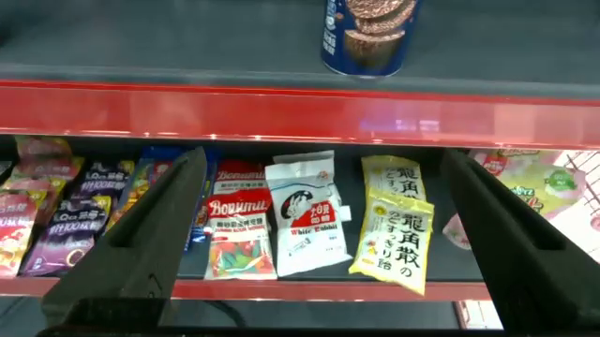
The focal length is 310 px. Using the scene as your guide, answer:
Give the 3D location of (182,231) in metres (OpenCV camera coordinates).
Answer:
(-0.039, 0.020, 0.103)

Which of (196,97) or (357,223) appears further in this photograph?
(357,223)

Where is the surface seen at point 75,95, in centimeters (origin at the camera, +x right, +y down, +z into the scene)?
(-16.4, -5.5, 22.4)

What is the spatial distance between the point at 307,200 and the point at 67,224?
0.460 metres

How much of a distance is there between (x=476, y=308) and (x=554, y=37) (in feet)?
2.795

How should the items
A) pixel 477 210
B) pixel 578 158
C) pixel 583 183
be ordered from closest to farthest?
pixel 477 210 < pixel 583 183 < pixel 578 158

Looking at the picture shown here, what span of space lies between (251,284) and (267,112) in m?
0.416

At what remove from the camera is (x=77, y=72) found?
0.228 meters

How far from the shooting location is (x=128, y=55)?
0.811 feet

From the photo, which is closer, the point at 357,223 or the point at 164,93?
the point at 164,93

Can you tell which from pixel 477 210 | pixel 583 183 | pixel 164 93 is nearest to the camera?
pixel 477 210

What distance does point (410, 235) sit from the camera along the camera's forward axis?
60.1cm

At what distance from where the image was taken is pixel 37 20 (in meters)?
0.286

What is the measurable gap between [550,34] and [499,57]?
8.3 centimetres

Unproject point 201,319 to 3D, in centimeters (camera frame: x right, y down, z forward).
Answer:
(-27.8, 41.4, 86.5)

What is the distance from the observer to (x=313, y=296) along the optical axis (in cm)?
57.3

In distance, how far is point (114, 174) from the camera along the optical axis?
2.172 feet

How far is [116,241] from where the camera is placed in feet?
0.262

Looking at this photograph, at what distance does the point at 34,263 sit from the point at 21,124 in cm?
46.4

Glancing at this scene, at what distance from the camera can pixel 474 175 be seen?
10.8 cm

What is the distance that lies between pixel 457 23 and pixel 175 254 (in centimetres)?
31.7

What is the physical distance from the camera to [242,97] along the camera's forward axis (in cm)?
22.6

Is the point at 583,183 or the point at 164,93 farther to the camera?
the point at 583,183
